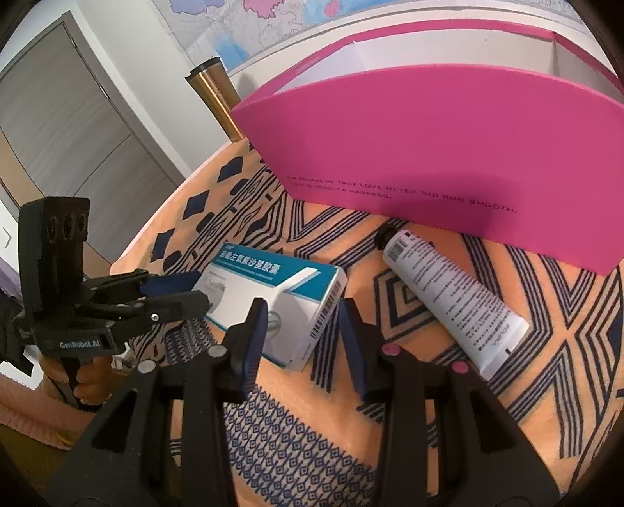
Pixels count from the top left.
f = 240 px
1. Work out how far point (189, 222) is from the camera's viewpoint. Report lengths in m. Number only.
0.313
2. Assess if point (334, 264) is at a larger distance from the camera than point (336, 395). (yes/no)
yes
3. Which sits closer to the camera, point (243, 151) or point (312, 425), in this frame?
point (312, 425)
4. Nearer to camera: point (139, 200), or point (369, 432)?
point (369, 432)
